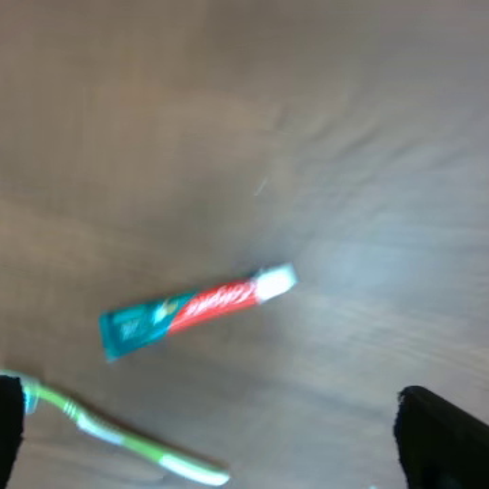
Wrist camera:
On which side of the toothpaste tube, left or right as the camera sees it, should a brace go so it doesn't tip when the gripper pushes it sideways? left
If a conveyor moved the toothpaste tube sideways until it reached the gripper, would it carry the toothpaste tube left or right in the camera image? right
